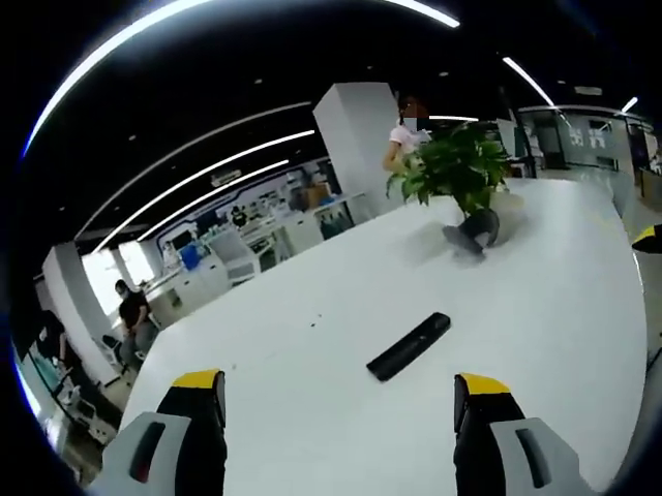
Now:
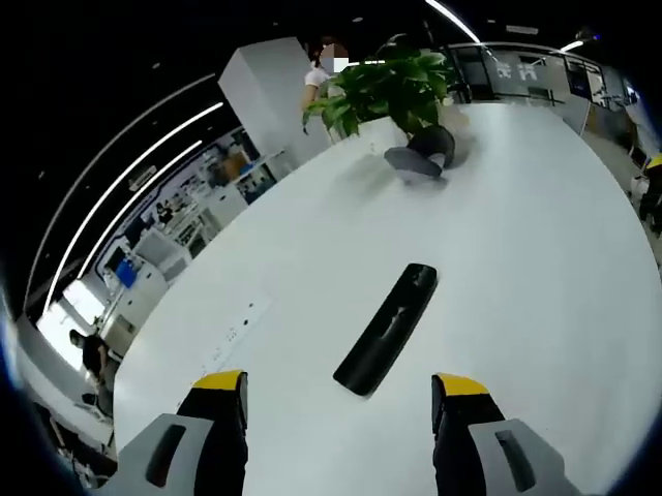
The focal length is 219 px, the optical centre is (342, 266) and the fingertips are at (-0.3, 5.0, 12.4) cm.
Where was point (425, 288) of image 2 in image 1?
[439, 330]
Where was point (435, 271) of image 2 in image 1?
[450, 321]
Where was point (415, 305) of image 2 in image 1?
[429, 338]
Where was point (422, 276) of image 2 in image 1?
[441, 322]
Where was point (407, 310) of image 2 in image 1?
[424, 339]
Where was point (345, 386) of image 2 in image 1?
[372, 372]
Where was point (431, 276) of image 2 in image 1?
[446, 323]
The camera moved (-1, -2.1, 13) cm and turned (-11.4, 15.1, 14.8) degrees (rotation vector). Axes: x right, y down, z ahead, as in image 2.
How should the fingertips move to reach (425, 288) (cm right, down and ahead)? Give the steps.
In image 1: (439, 330)
Lens distortion: too large to triangulate
Depth ≈ 21.4 cm
Right of the camera ≈ 8.5 cm
Down from the camera ≈ 2.3 cm
From the fingertips = (right, down, depth) − fingertips = (8.5, 2.3, 21.4) − (-0.3, 5.0, 12.4) = (8.8, -2.7, 9.0) cm
Between the fingers? no
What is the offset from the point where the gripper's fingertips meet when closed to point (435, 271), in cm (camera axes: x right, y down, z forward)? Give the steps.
In image 1: (450, 321)
Lens distortion: too large to triangulate
Depth ≈ 22.0 cm
Right of the camera ≈ 10.0 cm
Down from the camera ≈ 0.5 cm
From the fingertips = (right, down, depth) − fingertips = (10.0, 0.5, 22.0) − (-0.3, 5.0, 12.4) = (10.3, -4.5, 9.6) cm
Between the fingers? no
